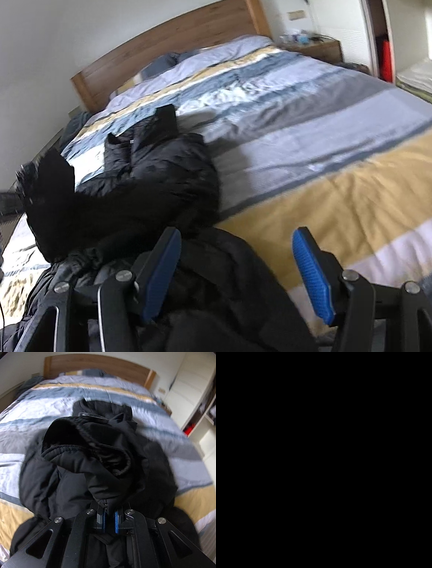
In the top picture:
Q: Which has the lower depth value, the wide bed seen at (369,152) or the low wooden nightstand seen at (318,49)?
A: Should be the wide bed.
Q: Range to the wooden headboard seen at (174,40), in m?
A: It's roughly 1.680 m from the lens.
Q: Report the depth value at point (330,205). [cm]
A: Its depth is about 32.7 cm.
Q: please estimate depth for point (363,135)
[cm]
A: Around 40.1 cm.
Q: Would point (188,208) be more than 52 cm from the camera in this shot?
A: No.
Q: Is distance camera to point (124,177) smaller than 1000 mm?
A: Yes.
